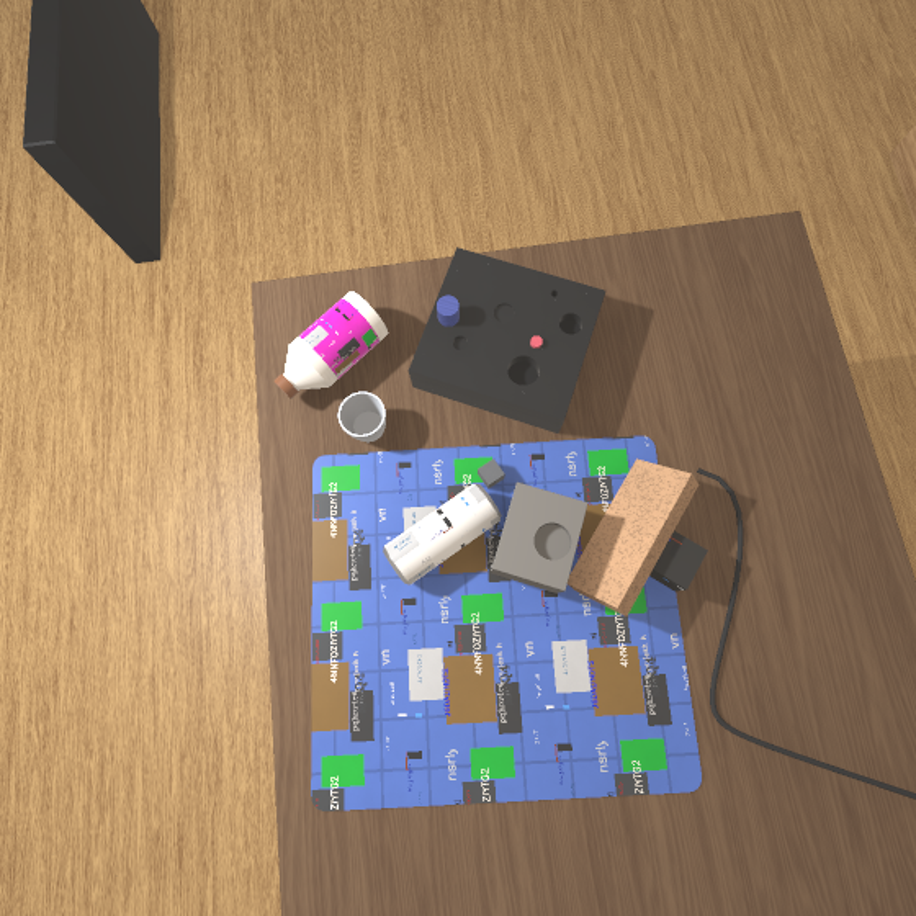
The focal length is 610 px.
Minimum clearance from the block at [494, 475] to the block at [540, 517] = 22 mm
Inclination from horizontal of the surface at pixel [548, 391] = 0 degrees
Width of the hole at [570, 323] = 28 mm
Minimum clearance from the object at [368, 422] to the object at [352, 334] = 35 mm
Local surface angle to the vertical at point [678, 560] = 90 degrees
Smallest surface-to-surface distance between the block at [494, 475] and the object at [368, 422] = 123 mm
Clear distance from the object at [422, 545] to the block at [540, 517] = 6 mm
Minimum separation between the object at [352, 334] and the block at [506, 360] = 48 mm
